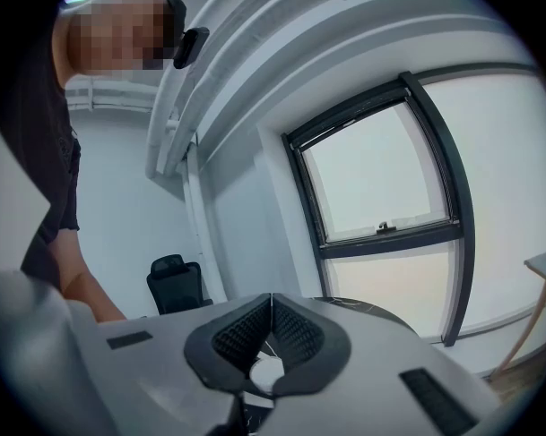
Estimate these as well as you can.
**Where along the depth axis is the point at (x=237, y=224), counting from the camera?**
98.6 centimetres.

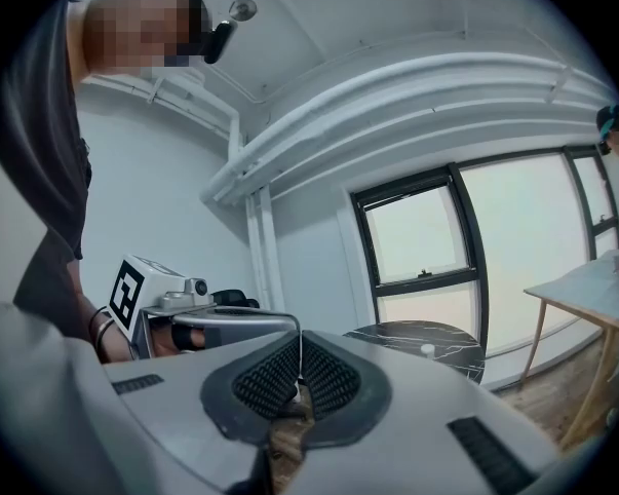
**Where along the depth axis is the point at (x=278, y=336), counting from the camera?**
9.8 centimetres.

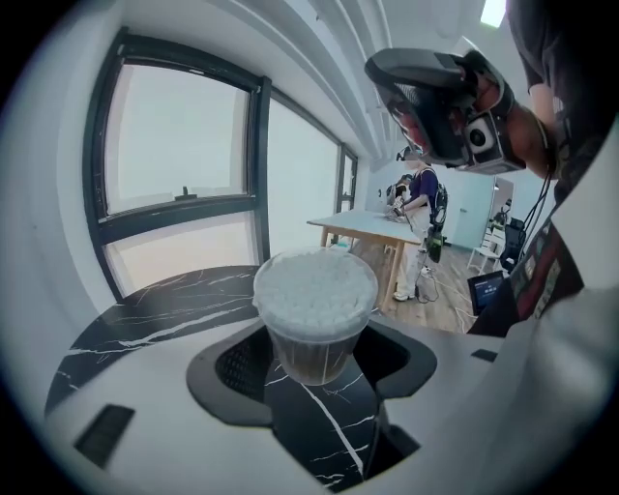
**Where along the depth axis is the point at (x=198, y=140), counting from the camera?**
55.3 centimetres.

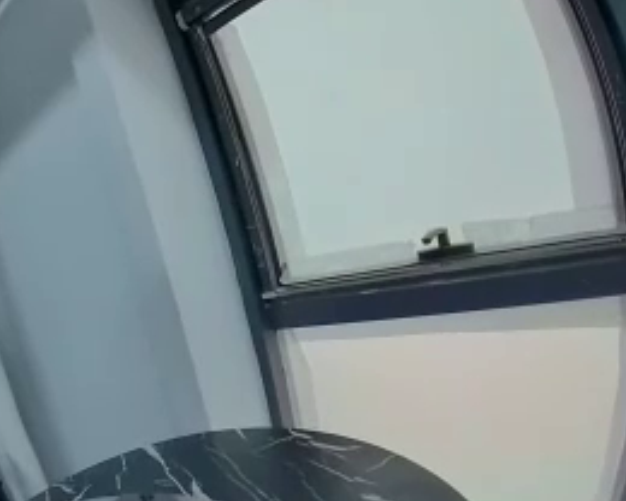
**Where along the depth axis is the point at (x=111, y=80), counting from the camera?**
62.0 centimetres.

